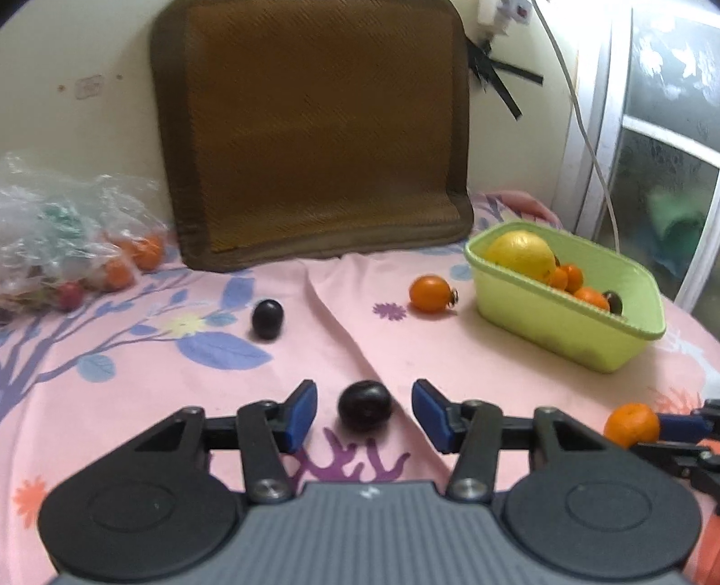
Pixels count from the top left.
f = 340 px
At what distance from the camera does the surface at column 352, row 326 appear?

About 23.4cm.

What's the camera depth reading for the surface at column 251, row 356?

About 20.3cm.

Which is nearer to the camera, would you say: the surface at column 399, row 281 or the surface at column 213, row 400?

The surface at column 213, row 400.

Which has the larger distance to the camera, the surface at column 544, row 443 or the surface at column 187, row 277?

The surface at column 187, row 277.

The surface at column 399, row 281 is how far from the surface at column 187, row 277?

About 19.7cm.

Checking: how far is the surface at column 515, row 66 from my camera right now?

About 39.6cm.

